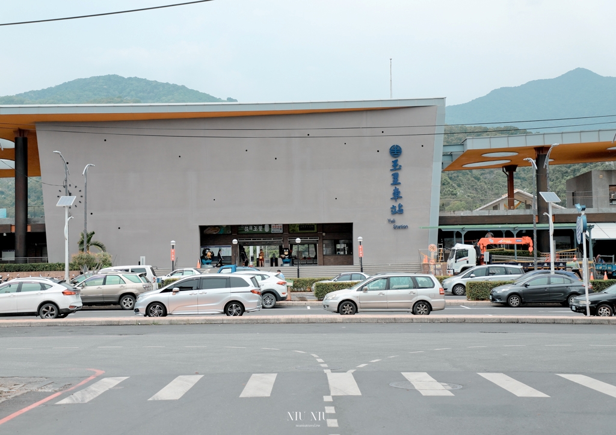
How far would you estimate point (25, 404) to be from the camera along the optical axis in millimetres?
8375

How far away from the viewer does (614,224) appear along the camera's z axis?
180 ft

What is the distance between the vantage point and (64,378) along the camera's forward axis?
10336 millimetres

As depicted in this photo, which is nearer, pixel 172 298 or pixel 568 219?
pixel 172 298

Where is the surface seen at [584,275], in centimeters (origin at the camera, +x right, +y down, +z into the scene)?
(994, 208, 2102)

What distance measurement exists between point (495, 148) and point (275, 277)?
34200 millimetres

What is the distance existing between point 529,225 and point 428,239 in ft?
37.1

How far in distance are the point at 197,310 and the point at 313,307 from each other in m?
7.54

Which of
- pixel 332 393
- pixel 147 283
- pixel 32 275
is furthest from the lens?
pixel 32 275

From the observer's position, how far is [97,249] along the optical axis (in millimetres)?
50844

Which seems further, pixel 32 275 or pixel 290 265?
pixel 290 265

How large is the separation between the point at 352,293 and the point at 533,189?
22557 millimetres

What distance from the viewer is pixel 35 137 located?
5538cm

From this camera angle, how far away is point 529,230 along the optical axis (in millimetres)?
60625

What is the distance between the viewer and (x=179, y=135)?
166 ft

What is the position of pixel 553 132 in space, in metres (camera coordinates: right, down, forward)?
(22.49, -7.78, 53.62)

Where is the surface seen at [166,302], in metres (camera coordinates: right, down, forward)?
(-4.95, 2.99, 20.44)

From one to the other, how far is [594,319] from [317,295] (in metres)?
13.5

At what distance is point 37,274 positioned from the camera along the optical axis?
1809 inches

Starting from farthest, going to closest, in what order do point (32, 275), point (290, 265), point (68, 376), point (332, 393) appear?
point (290, 265) > point (32, 275) > point (68, 376) > point (332, 393)

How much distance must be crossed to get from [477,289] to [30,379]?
22441 mm

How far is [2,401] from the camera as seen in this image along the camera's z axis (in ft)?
28.1

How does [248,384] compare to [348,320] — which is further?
[348,320]
